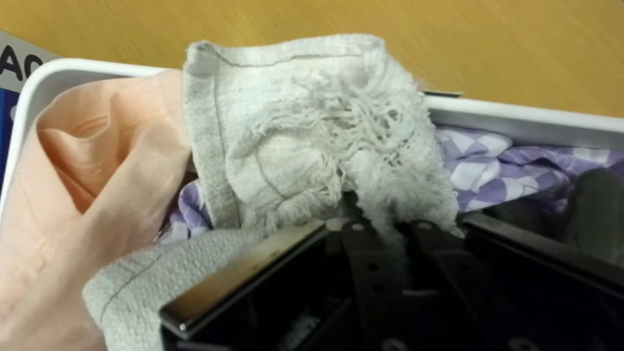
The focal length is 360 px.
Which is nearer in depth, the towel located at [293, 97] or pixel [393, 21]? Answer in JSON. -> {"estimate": "towel located at [293, 97]"}
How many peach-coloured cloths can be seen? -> There is one peach-coloured cloth.
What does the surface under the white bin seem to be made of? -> Wood or wood-look laminate
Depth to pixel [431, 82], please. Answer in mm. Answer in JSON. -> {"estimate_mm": 318}
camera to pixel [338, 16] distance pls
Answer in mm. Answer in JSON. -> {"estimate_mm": 332}
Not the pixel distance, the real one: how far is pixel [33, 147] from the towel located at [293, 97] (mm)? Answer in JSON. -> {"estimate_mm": 122}
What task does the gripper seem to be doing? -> Picking up or placing a cloth
